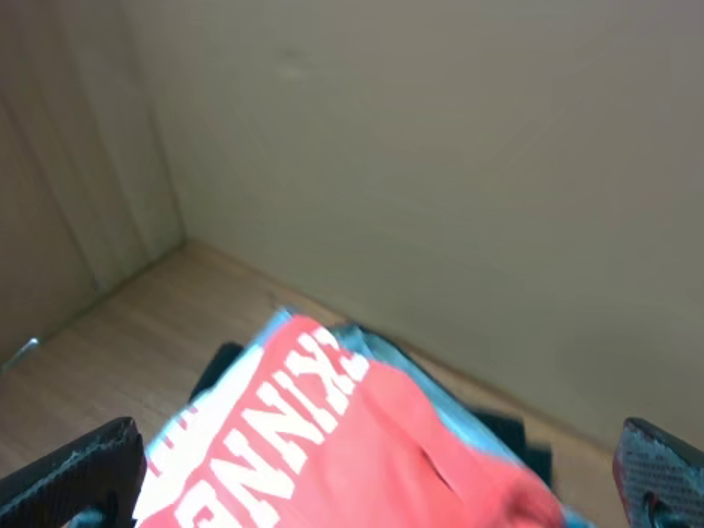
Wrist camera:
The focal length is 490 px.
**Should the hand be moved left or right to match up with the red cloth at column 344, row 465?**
left

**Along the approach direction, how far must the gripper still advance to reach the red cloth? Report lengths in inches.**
4.1

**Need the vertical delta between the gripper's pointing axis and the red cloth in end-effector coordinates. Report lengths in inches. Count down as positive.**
4.8

